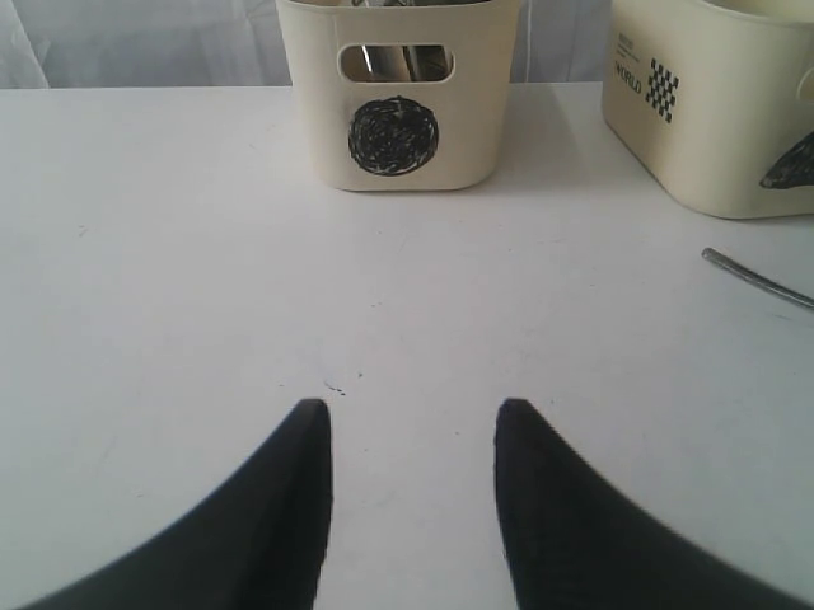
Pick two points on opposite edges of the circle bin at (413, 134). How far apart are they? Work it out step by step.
Actual size ≈ 15.5 cm
Edge pixels: (295, 95), (506, 95)
Size in the image = 506 - 295 = 211 px
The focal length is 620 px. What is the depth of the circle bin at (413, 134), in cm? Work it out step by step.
Distance from the camera = focal length × actual size / size in the image = 620 × 15.5 / 211 = 45.5 cm
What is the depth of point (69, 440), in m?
0.31
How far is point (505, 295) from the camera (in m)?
0.40
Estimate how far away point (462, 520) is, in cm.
27.0
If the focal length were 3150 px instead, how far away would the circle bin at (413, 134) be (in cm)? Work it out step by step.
Distance from the camera = focal length × actual size / size in the image = 3150 × 15.5 / 211 = 231.4 cm
